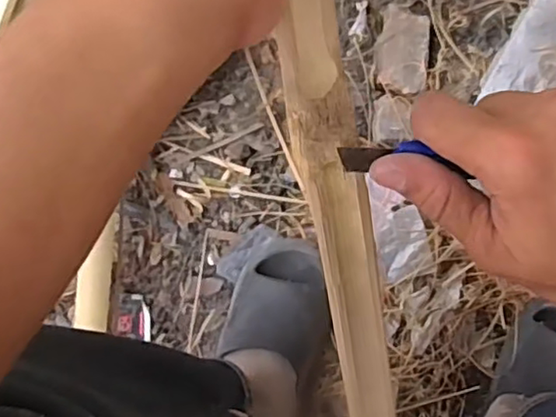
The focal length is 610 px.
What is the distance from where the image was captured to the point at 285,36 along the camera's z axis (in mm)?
239

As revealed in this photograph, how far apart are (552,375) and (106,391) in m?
0.514

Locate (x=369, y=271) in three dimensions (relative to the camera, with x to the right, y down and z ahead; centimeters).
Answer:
(4.5, 3.1, 29.2)

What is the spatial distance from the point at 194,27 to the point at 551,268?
0.514 ft

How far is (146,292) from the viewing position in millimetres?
774

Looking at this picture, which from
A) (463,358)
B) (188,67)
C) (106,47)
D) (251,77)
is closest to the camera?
(106,47)

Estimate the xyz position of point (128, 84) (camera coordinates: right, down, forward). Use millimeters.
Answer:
(-42, -36, 194)

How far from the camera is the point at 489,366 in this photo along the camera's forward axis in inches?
29.11

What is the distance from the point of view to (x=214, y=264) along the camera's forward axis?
0.785m

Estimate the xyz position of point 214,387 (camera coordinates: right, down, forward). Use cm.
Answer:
(-6.0, 17.5, 59.5)

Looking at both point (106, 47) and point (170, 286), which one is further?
point (170, 286)

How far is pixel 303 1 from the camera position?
0.775 feet

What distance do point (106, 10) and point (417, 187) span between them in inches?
5.04

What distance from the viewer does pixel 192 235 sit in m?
0.789

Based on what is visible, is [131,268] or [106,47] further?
[131,268]

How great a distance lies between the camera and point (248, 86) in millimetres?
828

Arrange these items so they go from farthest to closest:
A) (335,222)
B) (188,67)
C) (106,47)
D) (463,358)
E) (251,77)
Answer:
(251,77), (463,358), (335,222), (188,67), (106,47)

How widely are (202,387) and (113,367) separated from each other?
13.0 centimetres

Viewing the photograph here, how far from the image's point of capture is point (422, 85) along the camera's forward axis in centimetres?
79.4

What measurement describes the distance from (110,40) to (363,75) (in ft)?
2.154

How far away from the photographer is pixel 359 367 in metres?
0.312

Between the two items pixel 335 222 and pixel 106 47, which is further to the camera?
pixel 335 222

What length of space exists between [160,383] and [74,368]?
105 millimetres
